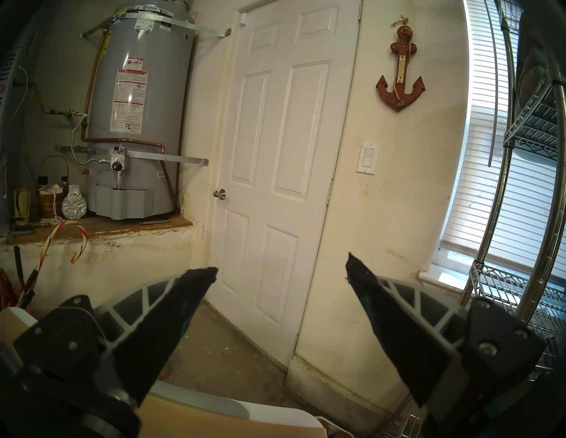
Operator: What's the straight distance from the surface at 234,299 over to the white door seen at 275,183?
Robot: 82.8 centimetres
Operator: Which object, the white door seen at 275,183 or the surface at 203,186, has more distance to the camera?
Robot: The surface at 203,186
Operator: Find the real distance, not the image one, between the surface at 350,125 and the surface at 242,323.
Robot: 130.4 centimetres
